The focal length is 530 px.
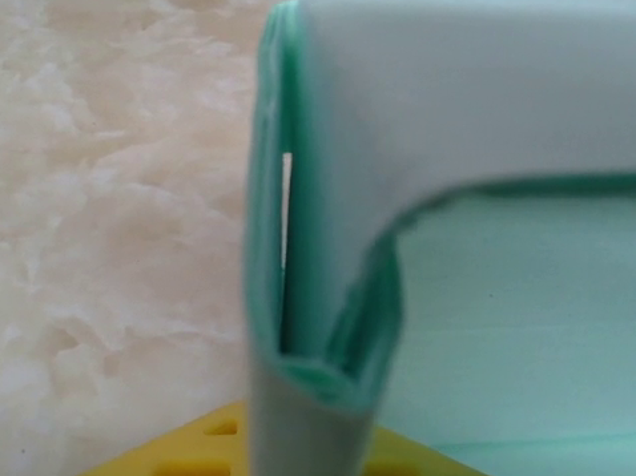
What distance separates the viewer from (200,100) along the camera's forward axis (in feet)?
0.86

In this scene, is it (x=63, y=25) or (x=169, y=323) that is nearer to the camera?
(x=169, y=323)

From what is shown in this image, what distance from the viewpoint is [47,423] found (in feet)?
0.52

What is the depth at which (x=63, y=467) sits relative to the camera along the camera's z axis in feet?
0.49

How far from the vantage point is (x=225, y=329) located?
0.18 meters

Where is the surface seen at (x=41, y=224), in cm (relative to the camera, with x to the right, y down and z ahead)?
(-11.3, -0.6, 20.6)

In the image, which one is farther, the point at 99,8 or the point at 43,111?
the point at 99,8

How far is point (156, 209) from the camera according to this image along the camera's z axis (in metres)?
0.22

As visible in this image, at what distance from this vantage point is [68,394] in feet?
0.54

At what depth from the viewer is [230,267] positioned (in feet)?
0.66

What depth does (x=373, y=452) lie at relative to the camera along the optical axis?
2.87 inches

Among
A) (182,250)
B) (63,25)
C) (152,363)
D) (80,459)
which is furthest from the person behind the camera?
(63,25)

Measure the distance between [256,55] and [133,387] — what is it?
0.642 feet

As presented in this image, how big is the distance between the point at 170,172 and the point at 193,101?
51 mm

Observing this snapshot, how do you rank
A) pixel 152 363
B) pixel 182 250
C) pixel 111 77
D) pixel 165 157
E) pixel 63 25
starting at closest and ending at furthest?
1. pixel 152 363
2. pixel 182 250
3. pixel 165 157
4. pixel 111 77
5. pixel 63 25

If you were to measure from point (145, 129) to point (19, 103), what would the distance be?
0.224 feet

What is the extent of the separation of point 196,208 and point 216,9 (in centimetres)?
16.2

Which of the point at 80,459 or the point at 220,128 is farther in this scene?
the point at 220,128

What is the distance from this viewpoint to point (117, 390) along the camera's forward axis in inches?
6.58

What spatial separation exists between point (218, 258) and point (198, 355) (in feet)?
0.14

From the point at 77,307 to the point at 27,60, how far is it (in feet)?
0.55

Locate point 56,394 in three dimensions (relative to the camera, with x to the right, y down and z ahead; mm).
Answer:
(-85, 51, 164)

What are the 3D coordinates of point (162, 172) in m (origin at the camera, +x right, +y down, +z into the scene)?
(-0.069, -0.029, 0.229)
